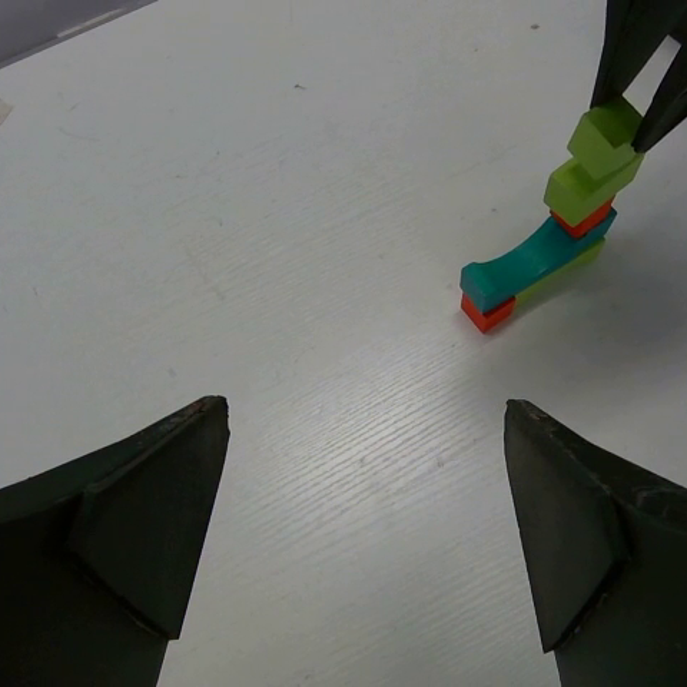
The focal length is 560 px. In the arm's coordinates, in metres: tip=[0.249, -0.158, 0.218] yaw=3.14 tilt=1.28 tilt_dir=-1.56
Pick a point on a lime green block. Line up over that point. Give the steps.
Lime green block: pixel (604, 135)
Going straight down, the gripper lands at: (389, 507)
Gap right in the image ≈ 0.107 m
Gap up in the image ≈ 0.153 m
Image right, in the arm's axes = (cos(yaw), sin(yaw)) = (cos(3.14), sin(3.14)) = (-1.000, 0.002)
Image up, in the arm's axes = (-sin(yaw), cos(yaw)) = (-0.002, -1.000)
Move = gap right × image right + gap up × image up = 0.107 × (-1.000, 0.002) + 0.153 × (-0.002, -1.000) = (-0.107, -0.153) m
New position = tip + move = (0.249, -0.158) + (-0.107, -0.153) = (0.142, -0.311) m
Length of the move = √((-0.107)² + (-0.153)²) = 0.187 m
Already lined up (within 0.02 m)? 0.187 ≥ 0.02, so no
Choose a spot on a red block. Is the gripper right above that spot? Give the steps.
Red block: pixel (487, 321)
Going straight down, the gripper lands at: (389, 507)
Gap right in the image ≈ 0.064 m
Gap up in the image ≈ 0.113 m
Image right, in the arm's axes = (cos(yaw), sin(yaw)) = (cos(3.14), sin(3.14)) = (-1.000, 0.002)
Image up, in the arm's axes = (-sin(yaw), cos(yaw)) = (-0.002, -1.000)
Move = gap right × image right + gap up × image up = 0.064 × (-1.000, 0.002) + 0.113 × (-0.002, -1.000) = (-0.064, -0.113) m
New position = tip + move = (0.249, -0.158) + (-0.064, -0.113) = (0.185, -0.271) m
Length of the move = √((-0.064)² + (-0.113)²) = 0.130 m
Lined up (within 0.02 m)? 0.130 ≥ 0.02, so no
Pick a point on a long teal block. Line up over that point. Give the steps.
Long teal block: pixel (490, 282)
Going straight down, the gripper lands at: (389, 507)
Gap right in the image ≈ 0.063 m
Gap up in the image ≈ 0.124 m
Image right, in the arm's axes = (cos(yaw), sin(yaw)) = (cos(3.14), sin(3.14)) = (-1.000, 0.002)
Image up, in the arm's axes = (-sin(yaw), cos(yaw)) = (-0.002, -1.000)
Move = gap right × image right + gap up × image up = 0.063 × (-1.000, 0.002) + 0.124 × (-0.002, -1.000) = (-0.063, -0.124) m
New position = tip + move = (0.249, -0.158) + (-0.063, -0.124) = (0.186, -0.282) m
Length of the move = √((-0.063)² + (-0.124)²) = 0.139 m
Already lined up (within 0.02 m)? 0.139 ≥ 0.02, so no
